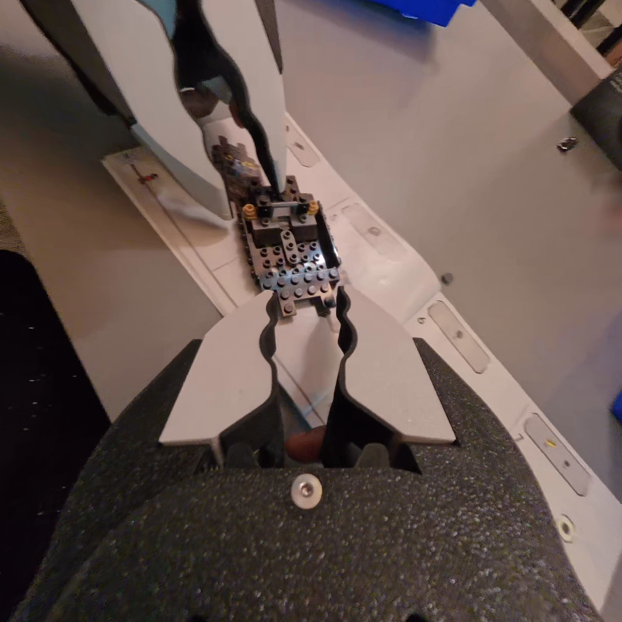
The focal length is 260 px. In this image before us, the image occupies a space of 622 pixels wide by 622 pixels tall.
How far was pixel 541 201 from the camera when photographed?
254 millimetres

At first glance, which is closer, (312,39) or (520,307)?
(520,307)

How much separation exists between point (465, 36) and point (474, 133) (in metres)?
0.165

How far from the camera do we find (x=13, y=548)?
9.3 centimetres

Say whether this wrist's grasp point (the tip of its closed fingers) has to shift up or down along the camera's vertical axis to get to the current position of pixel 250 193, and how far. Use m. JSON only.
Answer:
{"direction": "up", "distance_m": 0.067}

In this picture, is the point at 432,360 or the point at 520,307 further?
the point at 520,307

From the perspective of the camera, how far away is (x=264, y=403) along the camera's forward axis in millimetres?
70

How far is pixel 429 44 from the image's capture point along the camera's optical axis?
287 millimetres

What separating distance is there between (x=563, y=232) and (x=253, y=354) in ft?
1.047

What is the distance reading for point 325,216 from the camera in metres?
0.172

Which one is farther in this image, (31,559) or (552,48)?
(552,48)

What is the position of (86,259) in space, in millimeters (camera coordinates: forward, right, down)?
(135, -116, -27)

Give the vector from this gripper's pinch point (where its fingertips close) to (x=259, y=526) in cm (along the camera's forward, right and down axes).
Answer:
(-9.9, -0.8, 4.7)

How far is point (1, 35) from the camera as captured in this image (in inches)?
6.28

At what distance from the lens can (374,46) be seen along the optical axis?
26.0 cm

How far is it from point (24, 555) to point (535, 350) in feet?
0.968

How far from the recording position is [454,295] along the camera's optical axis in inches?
7.52

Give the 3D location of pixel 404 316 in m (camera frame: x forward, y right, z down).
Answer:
(0.171, 0.061, 0.004)

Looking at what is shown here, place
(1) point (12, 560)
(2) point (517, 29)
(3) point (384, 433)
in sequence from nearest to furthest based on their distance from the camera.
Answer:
(3) point (384, 433)
(1) point (12, 560)
(2) point (517, 29)

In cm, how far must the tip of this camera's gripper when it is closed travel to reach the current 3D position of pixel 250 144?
12.2

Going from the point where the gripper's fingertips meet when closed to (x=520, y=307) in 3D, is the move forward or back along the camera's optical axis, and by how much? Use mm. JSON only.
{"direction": "forward", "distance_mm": 61}

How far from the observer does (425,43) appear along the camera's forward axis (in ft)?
0.935

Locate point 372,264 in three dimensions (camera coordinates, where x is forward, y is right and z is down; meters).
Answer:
(0.178, 0.042, -0.032)

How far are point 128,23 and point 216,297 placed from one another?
4.45 inches

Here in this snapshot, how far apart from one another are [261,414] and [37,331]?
0.417 feet

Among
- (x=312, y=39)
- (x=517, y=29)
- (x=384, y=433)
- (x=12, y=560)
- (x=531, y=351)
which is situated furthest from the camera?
(x=517, y=29)

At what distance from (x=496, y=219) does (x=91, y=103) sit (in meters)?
0.311
